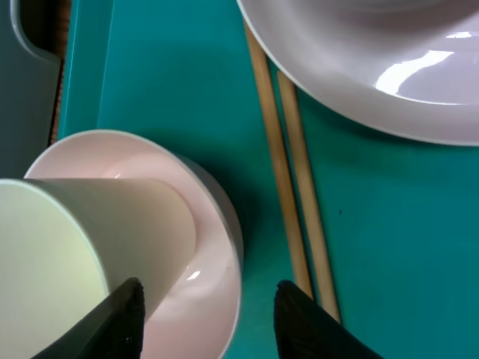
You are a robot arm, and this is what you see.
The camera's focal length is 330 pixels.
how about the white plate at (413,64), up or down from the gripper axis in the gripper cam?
up

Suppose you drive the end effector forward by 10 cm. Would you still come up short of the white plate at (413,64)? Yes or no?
no

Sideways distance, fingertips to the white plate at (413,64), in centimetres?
right: 8.2

